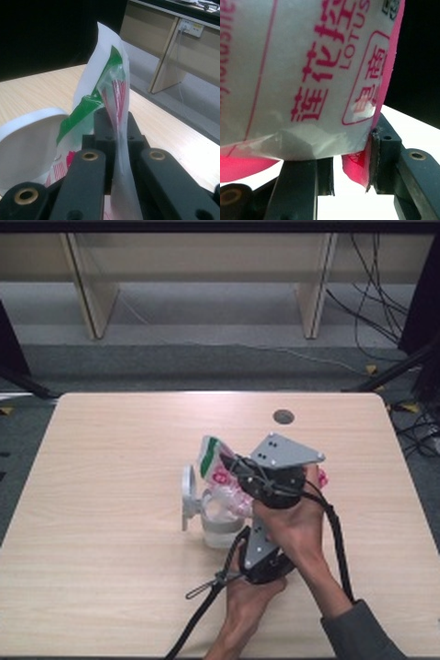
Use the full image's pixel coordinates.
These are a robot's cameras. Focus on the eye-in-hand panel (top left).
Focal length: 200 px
Is the white lid seen at (19, 153) more than 310 mm from where the picture was taken? Answer yes or no.
=> no
The point at (86, 105) to the white lid seen at (19, 153), how far, in mm? No need to be exact.
=> 67 mm
please estimate depth for the point at (201, 87)
[mm] No need to be exact.
=> 2087 mm
How far into the scene is the point at (86, 105), counting from the camera, in mm? No need to be exact.
=> 126 mm
Work out how far the point at (219, 83) is from the camera's viewpoint. [mm] No need to be exact.
=> 1384 mm
How far is the point at (219, 83) located from the point at (136, 135), in mm? No need to be exact.
=> 1490 mm
which one is more distant the point at (136, 135) or the point at (95, 175)
=> the point at (136, 135)
What distance separates the point at (201, 87) from the point at (21, 45), in mm? No need to be exact.
=> 1831 mm
